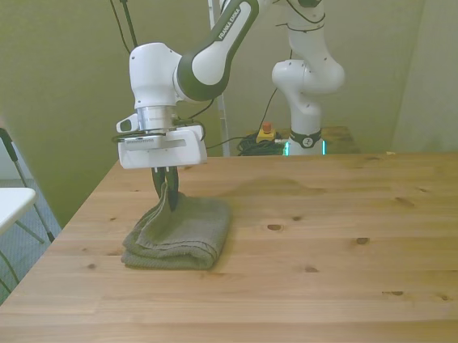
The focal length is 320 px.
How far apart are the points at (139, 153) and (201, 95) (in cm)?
20.0
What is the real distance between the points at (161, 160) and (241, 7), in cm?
35.2
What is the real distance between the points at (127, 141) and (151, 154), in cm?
6.5
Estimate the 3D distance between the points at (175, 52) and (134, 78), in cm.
10.6
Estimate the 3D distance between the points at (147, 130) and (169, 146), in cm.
5.4
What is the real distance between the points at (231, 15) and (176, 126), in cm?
24.6
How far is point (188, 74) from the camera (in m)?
0.587
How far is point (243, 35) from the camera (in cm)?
63.9
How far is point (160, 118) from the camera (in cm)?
64.6
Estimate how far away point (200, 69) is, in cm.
58.5
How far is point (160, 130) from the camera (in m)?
0.662
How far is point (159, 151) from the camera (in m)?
0.677
